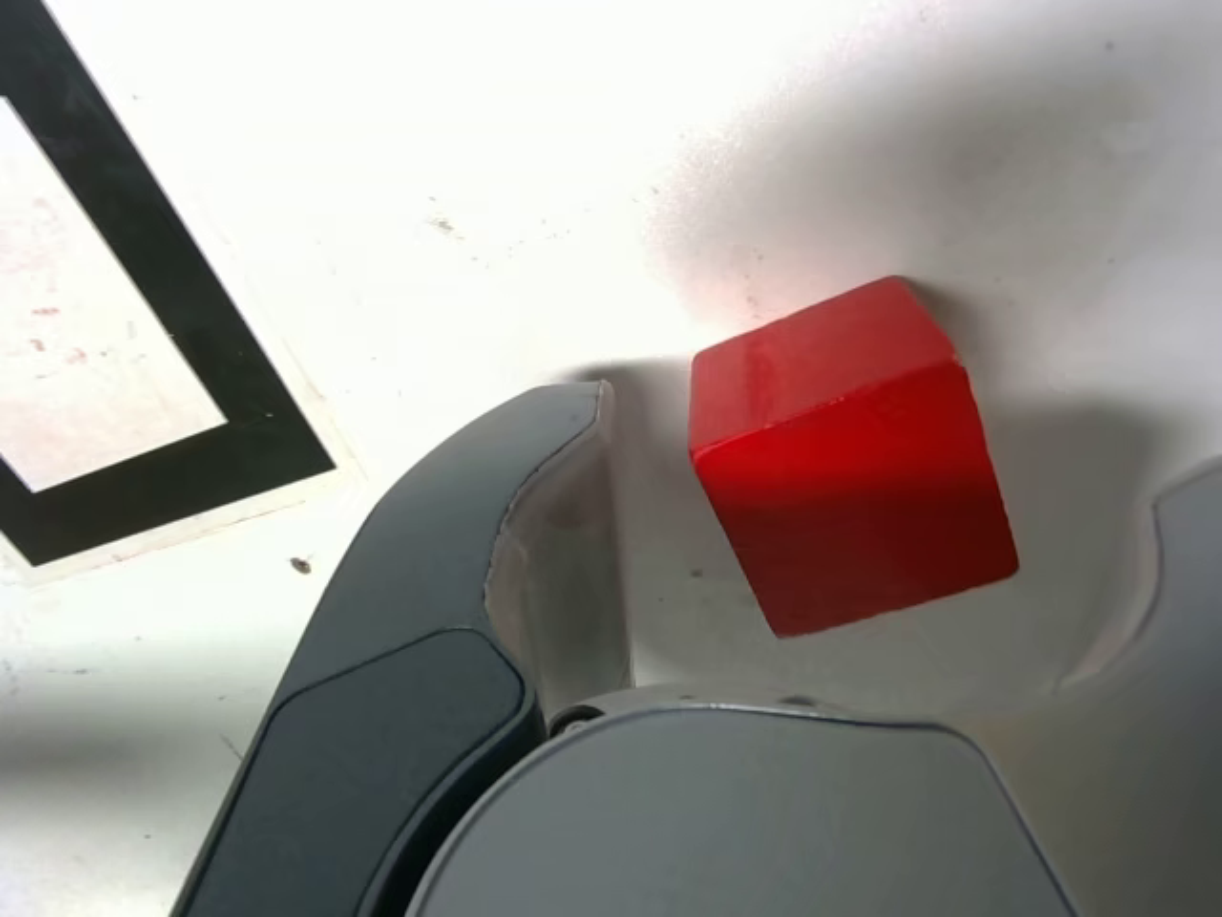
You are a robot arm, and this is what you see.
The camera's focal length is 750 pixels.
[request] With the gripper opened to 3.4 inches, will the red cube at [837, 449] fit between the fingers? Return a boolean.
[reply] True
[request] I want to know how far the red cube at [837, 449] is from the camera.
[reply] 0.11 meters.
